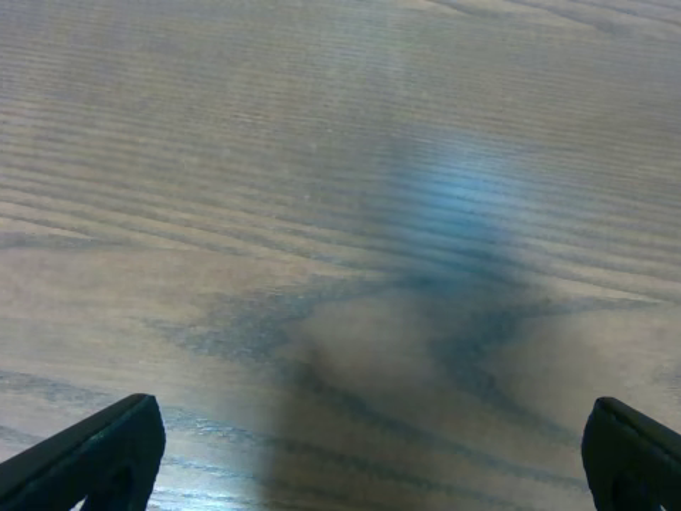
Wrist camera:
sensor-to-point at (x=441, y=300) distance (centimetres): 20.8
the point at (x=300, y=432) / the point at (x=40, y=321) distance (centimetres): 12.2
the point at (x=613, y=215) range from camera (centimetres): 22.6
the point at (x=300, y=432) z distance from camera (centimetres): 18.6
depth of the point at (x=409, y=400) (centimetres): 19.1
